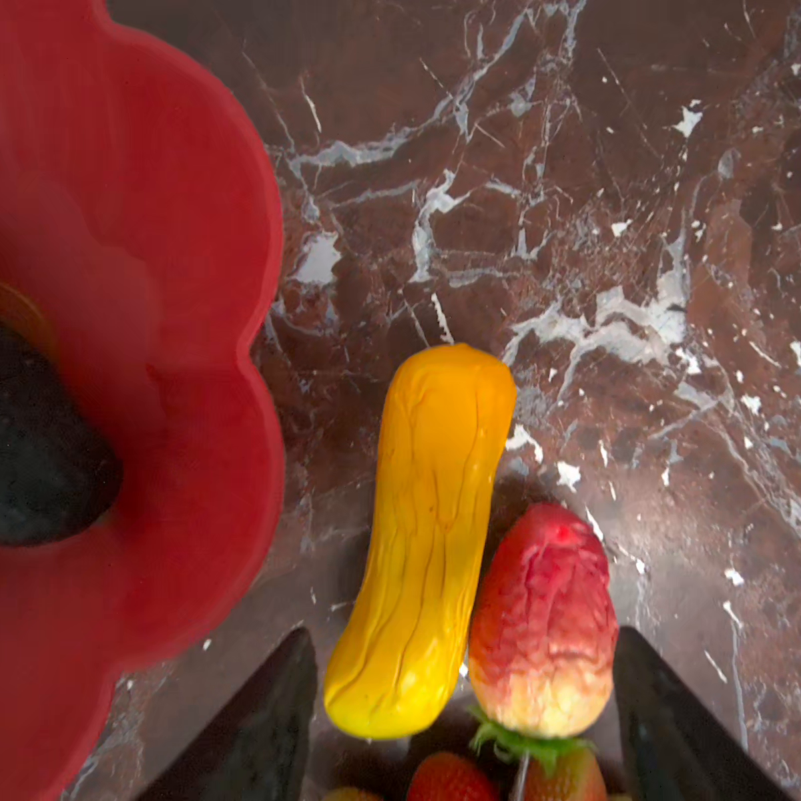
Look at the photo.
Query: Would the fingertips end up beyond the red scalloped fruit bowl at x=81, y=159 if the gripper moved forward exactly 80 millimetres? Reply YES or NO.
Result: NO.
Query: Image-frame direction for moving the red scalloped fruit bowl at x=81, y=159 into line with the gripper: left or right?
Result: Right.
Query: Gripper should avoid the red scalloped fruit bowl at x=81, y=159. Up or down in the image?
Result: Down.
